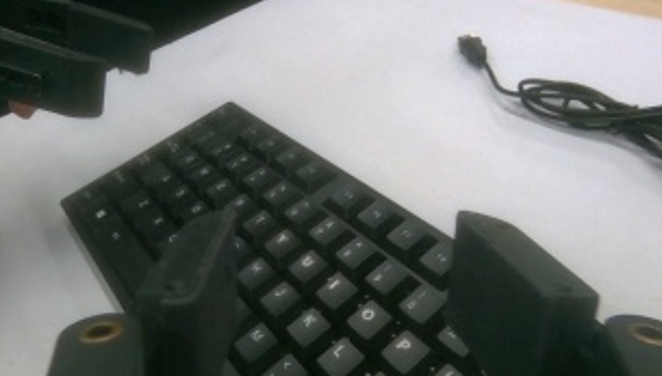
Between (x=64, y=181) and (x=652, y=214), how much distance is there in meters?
0.344

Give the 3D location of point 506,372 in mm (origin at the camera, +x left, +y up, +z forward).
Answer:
(-29, -31, 79)

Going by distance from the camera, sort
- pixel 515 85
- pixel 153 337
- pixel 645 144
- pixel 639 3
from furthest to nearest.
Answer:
pixel 639 3
pixel 515 85
pixel 645 144
pixel 153 337

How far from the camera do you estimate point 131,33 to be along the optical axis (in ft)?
0.739

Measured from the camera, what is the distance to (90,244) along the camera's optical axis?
24.2cm

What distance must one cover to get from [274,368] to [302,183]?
0.335 ft

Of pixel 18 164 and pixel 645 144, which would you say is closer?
pixel 645 144

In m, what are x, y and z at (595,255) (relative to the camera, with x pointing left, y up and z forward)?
(-0.118, -0.030, 0.216)

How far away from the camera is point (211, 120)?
30.6 centimetres

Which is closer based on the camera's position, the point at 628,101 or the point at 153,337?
the point at 153,337

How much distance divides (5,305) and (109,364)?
0.230 meters

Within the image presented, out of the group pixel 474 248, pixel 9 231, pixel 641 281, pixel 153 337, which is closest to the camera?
pixel 153 337

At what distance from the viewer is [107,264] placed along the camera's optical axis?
9.04 inches

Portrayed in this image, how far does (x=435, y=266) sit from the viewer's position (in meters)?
0.194

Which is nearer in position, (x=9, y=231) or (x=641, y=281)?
(x=641, y=281)

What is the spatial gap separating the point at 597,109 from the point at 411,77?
12.3 centimetres

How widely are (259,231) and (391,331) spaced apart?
0.080 m

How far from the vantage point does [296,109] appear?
340mm

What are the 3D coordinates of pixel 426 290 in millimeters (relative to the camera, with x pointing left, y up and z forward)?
(-37, -40, 186)

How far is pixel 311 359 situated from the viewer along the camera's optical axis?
175mm

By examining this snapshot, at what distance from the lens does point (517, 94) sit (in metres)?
0.303

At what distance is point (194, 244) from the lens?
8.9cm

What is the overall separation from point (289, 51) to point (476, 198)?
0.754ft
